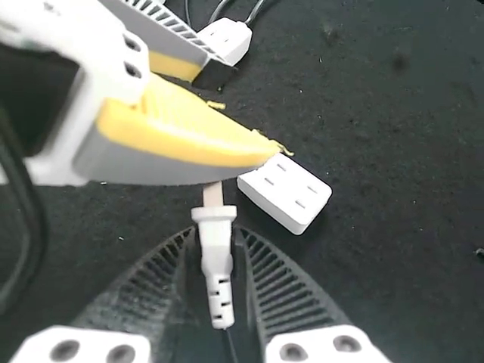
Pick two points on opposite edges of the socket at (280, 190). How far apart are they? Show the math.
Actual span ≈ 3.2 cm
Endpoints: (265, 211), (300, 166)
Apparent span = sqrt((300 - 265)^2 + (211 - 166)^2) = 57 px
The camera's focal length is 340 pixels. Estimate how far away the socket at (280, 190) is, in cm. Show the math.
Distance from the camera = focal length * actual span / apparent span = 340 * 3.2 / 57 = 19.1 cm
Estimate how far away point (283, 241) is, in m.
0.19
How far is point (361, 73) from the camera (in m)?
0.26
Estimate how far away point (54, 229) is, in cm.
18.2
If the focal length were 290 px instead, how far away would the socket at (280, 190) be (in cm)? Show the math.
Distance from the camera = focal length * actual span / apparent span = 290 * 3.2 / 57 = 16.3 cm
